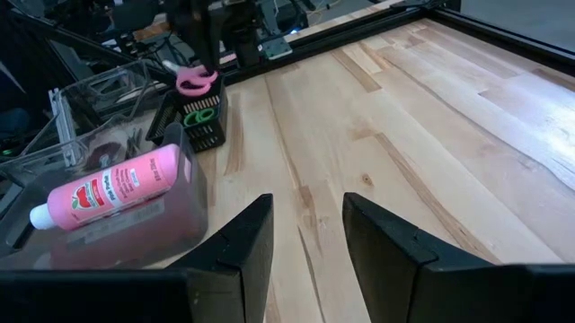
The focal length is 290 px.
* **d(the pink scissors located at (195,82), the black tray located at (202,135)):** 0.075 metres
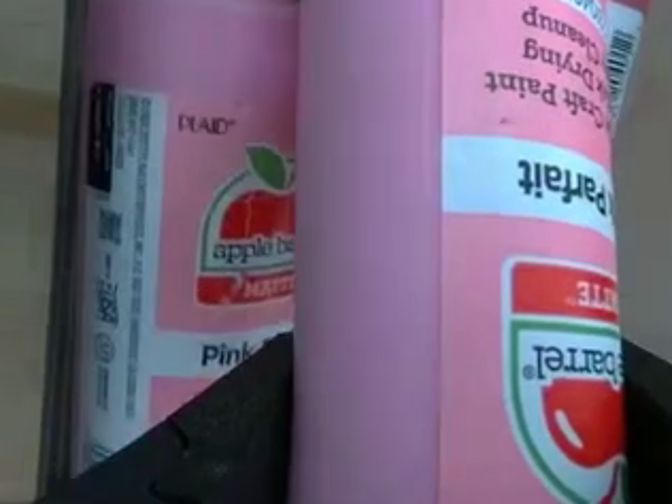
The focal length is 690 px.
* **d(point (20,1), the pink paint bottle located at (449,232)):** 0.120 metres
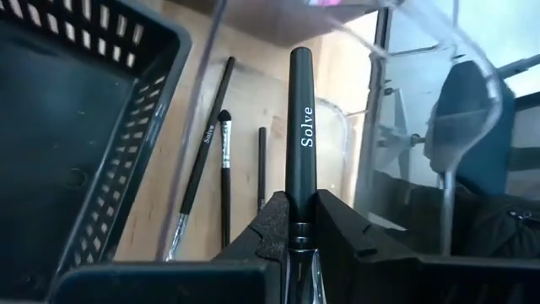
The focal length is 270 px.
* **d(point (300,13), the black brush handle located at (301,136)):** 0.143 metres
